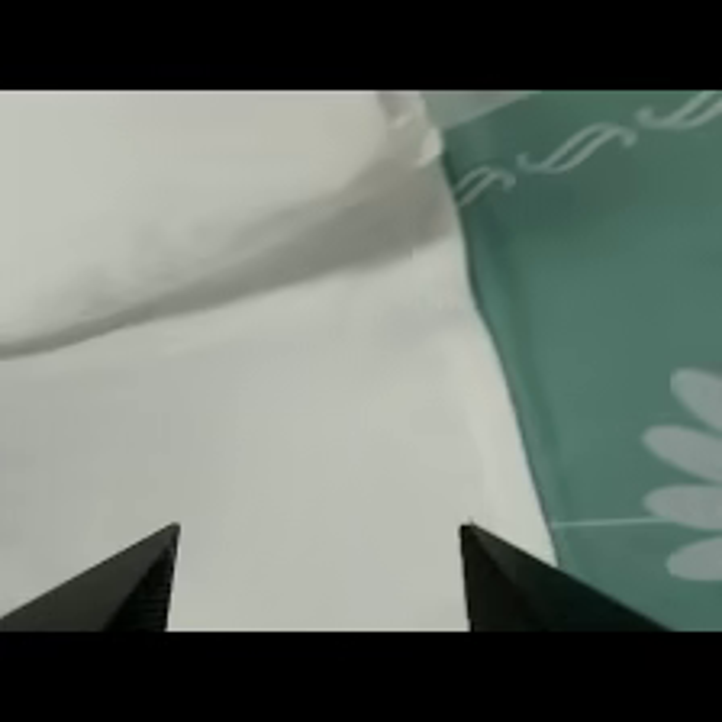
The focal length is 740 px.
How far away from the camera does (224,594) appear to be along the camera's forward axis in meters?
0.354

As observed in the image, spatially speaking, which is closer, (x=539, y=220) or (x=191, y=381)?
(x=539, y=220)

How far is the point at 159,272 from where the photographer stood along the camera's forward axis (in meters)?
0.317

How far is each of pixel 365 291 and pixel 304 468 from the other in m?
0.081

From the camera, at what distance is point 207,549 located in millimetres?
352

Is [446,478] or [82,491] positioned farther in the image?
[82,491]

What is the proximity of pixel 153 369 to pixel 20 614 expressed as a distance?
0.205 meters

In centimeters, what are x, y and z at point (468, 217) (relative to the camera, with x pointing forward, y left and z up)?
(23.2, -4.9, 5.8)

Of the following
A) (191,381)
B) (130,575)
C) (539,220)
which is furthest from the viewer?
(191,381)

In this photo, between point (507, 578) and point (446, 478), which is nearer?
point (507, 578)

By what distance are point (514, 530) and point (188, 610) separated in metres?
0.188

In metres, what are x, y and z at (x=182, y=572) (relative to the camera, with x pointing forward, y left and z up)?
(0.367, 0.065, -0.085)

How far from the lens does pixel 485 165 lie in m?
0.224

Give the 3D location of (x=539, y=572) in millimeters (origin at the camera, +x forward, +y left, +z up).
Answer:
(161, -49, -37)

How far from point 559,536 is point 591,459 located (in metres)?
0.031

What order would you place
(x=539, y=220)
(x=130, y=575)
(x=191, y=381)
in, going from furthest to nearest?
(x=191, y=381), (x=539, y=220), (x=130, y=575)

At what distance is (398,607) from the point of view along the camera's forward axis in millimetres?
297

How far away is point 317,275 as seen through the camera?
27.1 centimetres

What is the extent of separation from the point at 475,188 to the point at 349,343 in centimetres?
7.2

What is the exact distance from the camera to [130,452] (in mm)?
362

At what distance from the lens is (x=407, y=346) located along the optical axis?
257mm

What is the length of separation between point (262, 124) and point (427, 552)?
16.9cm

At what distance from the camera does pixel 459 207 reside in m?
0.233
